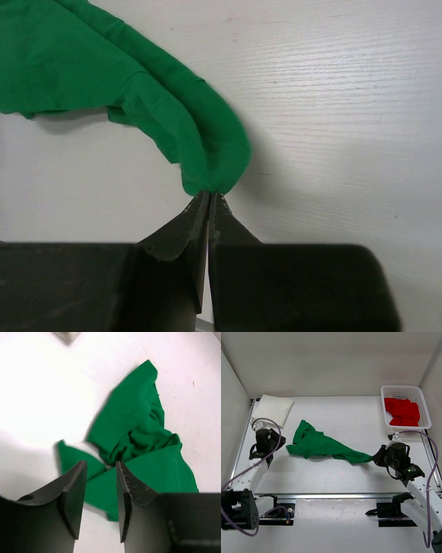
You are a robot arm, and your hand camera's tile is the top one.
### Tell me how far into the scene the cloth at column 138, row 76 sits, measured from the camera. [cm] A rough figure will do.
27

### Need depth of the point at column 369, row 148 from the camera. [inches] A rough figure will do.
8

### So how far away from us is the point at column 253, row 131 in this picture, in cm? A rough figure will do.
25

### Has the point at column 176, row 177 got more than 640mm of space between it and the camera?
No.

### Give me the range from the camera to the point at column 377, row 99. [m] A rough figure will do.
0.20

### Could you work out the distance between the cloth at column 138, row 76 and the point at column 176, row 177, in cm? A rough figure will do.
11

